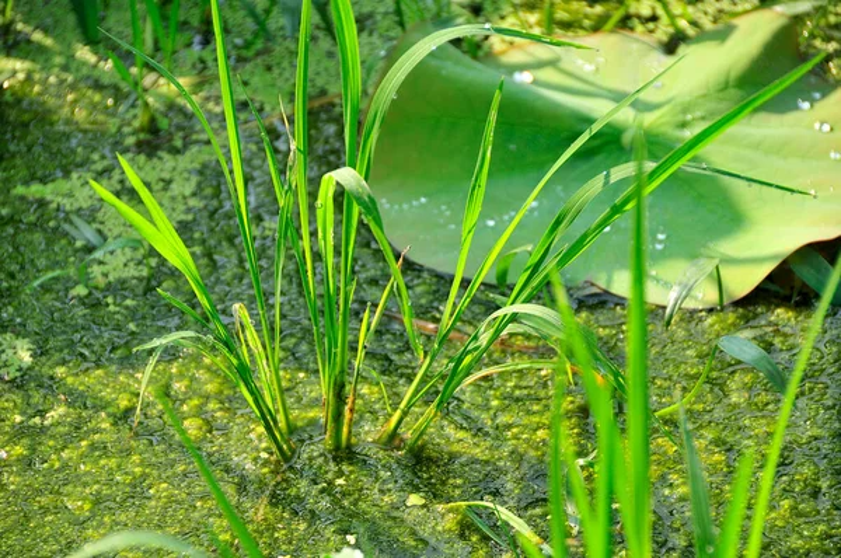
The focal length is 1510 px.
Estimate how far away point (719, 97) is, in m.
1.488
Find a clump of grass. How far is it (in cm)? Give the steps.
Pixel: (555, 258)
Opposite edges: (379, 439), (820, 56)
Size in pixels = sqrt((820 - 379)^2 + (439 - 56)^2) = 584 px
True size: about 43.2 cm
Depth = focal length * true size / size in pixels = 1510 * 43.2 / 584 = 111.7 cm
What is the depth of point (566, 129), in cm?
149.3
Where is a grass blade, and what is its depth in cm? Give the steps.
Pixel: (672, 168)
Opposite edges: (529, 289), (823, 53)
Size in pixels = sqrt((823 - 529)^2 + (289 - 53)^2) = 377 px
True size: about 26.0 cm
Depth = focal length * true size / size in pixels = 1510 * 26.0 / 377 = 104.1 cm
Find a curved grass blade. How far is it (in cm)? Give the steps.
Pixel: (492, 257)
Opposite edges: (380, 442), (669, 66)
Size in pixels = sqrt((669 - 380)^2 + (442 - 66)^2) = 474 px
True size: about 38.5 cm
Depth = focal length * true size / size in pixels = 1510 * 38.5 / 474 = 122.6 cm
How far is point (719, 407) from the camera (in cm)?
127.3
